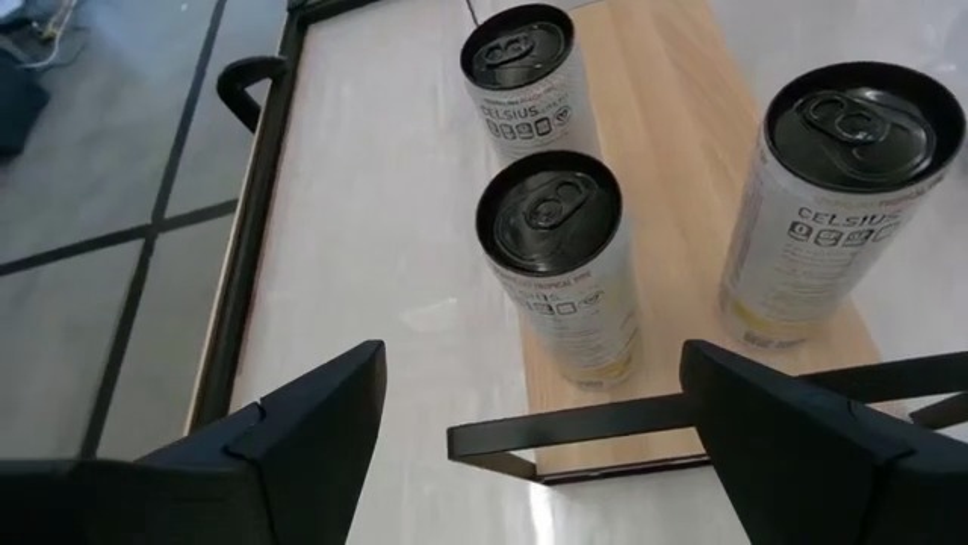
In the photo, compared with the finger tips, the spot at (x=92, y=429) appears lower.
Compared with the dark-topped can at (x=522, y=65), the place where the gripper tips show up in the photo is lower.
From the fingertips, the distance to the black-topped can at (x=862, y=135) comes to 140mm.
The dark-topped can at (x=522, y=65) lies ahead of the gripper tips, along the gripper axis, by 139mm.
